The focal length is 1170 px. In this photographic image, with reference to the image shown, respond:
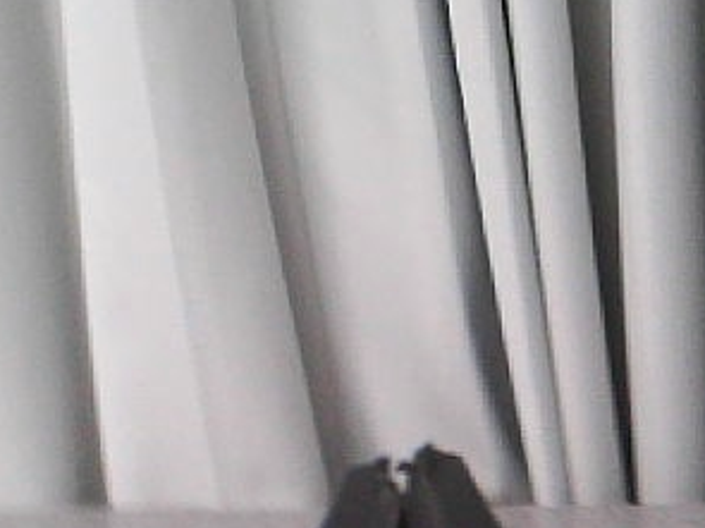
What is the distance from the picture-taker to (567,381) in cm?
64.1

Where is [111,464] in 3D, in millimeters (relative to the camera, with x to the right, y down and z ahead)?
(-140, 116, 693)

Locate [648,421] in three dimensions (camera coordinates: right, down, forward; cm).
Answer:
(16.3, 8.7, 64.1)

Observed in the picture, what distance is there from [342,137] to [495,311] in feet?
0.438

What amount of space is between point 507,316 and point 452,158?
0.094m

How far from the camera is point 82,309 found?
0.720 metres

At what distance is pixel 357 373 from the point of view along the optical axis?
69.7 cm

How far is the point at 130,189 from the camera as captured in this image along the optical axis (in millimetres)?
662

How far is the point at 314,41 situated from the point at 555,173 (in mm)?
160

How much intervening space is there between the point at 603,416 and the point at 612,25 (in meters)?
0.214

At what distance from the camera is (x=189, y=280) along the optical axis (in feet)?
2.148

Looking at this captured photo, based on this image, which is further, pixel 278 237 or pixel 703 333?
pixel 278 237

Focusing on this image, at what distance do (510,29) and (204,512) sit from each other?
0.315 meters

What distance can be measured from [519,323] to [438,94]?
13.5 centimetres

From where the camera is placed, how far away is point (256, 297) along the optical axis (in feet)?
2.167

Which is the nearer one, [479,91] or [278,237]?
[479,91]

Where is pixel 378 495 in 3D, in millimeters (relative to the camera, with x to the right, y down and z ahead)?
(2, 20, 103)

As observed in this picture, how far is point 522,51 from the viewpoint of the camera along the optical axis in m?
0.627

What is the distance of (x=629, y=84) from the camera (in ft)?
2.042

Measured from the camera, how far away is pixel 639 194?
0.627m
